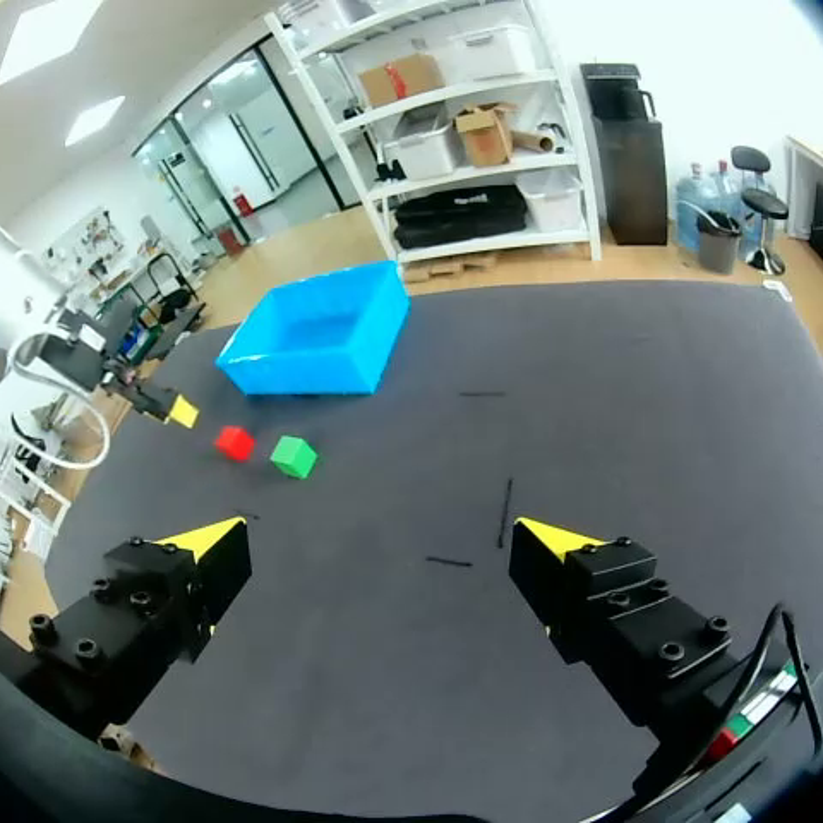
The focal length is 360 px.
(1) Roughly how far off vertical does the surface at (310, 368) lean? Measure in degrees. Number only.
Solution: 1
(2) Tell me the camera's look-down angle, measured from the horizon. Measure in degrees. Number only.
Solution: 47
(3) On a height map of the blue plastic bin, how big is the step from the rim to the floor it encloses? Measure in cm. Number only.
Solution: 7.2
